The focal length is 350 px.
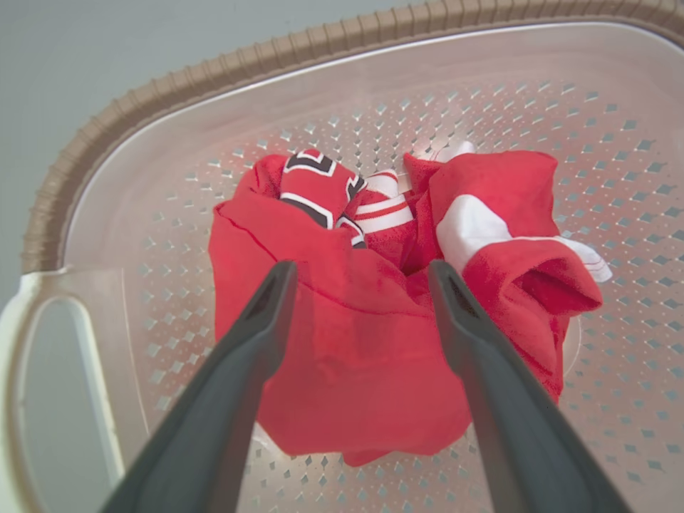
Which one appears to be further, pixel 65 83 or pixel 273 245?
pixel 65 83

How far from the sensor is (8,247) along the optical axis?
0.308m

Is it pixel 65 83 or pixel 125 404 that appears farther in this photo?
pixel 65 83

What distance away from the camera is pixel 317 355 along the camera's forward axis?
0.137 meters

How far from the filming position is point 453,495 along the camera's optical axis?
0.195 meters

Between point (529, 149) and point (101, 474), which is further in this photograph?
point (101, 474)

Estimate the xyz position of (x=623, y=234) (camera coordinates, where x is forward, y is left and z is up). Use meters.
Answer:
(0.190, -0.170, 0.013)

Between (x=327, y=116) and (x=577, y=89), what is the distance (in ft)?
0.408

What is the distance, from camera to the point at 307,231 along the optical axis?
0.453ft

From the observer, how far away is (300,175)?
0.152m

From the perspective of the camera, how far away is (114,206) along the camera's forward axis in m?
0.142

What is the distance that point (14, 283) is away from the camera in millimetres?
305

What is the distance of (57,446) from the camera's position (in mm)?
297

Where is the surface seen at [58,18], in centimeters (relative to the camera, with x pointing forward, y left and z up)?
(31.5, 25.7, 21.5)

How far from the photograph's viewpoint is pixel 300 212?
14.0cm

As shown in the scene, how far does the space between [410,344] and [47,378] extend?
32.0 cm

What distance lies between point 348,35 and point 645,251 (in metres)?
0.197

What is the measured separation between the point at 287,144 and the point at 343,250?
6.7 centimetres

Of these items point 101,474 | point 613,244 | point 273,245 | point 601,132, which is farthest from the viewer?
point 101,474

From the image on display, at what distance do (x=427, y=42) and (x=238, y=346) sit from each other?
12.6 centimetres

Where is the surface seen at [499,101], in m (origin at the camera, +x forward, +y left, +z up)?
(0.170, -0.082, 0.081)

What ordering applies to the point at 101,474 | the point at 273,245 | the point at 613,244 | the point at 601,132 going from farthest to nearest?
the point at 101,474, the point at 613,244, the point at 601,132, the point at 273,245

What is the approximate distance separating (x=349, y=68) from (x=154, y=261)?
0.404ft
